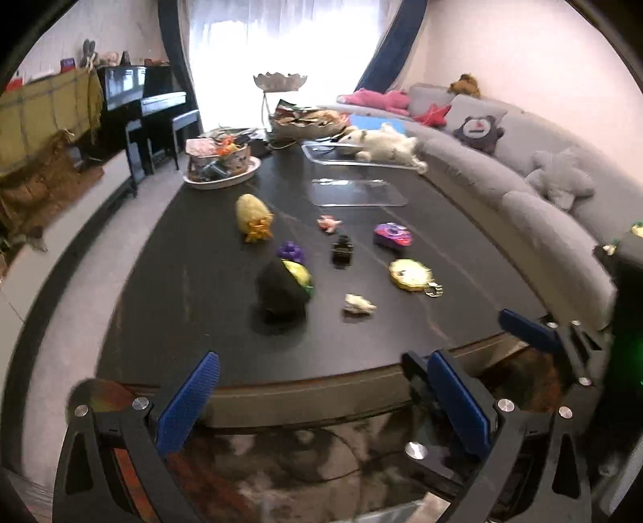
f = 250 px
dist the surface at (x=277, y=434) to the surface at (x=497, y=346)? I need it in centimetres.
Answer: about 50.4 centimeters
dist the surface at (x=329, y=365) to the surface at (x=252, y=473)? I need it in centimetres.
Answer: about 44.0 centimeters
dist the surface at (x=486, y=159) to the surface at (x=488, y=323)? I need it in centimetres.
Answer: about 127.7 centimeters
What's farther from the viewpoint: the surface at (x=486, y=159) or the surface at (x=329, y=365)?
Answer: the surface at (x=486, y=159)
From where the camera sits, does the surface at (x=149, y=218) lie nearer than the surface at (x=252, y=473)?
Answer: no
Let me know the depth of the surface at (x=277, y=434). I need it in centimetres.
Answer: about 50.5 centimeters
Is the surface at (x=488, y=323) out past 21 centimeters from the camera?
Answer: yes
